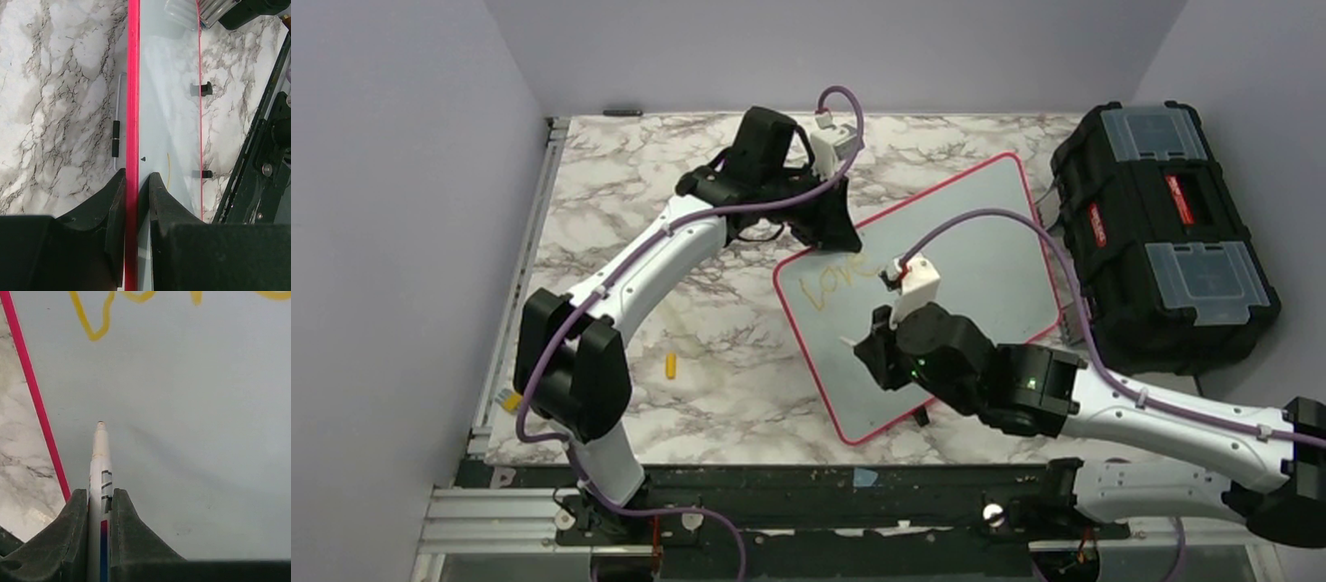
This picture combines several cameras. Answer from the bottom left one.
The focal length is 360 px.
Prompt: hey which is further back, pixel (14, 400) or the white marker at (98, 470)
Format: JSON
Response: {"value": "pixel (14, 400)"}

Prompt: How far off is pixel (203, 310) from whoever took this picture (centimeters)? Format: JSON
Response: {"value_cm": 17.9}

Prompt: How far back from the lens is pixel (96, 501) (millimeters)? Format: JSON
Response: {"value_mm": 135}

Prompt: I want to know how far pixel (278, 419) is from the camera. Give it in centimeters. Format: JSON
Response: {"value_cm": 20.7}

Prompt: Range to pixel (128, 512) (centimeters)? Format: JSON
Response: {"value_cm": 11.3}

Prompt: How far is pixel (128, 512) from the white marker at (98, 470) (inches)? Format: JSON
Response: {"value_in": 1.6}

